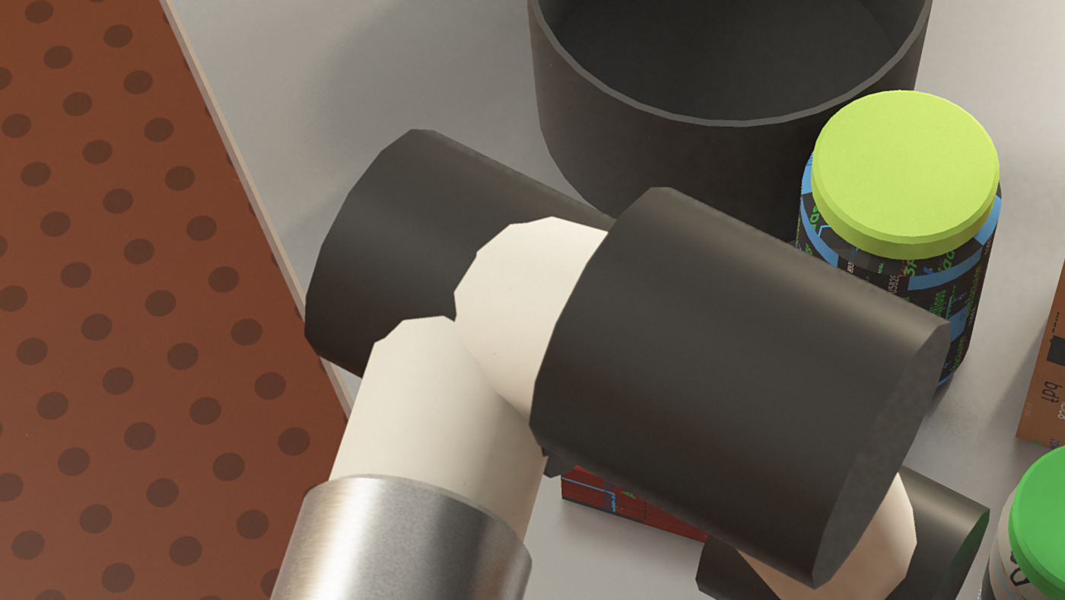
shallower of point <637, 316> and the jar at <906, 204>: Point <637, 316>
point <571, 118> range from camera: 104.2 cm
point <608, 142> distance from viewpoint: 103.0 cm
distance between the jar at <906, 204> and point <901, 588>: 17.5 cm
point <901, 588> depth value: 81.8 cm
point <701, 130> depth value: 99.3 cm
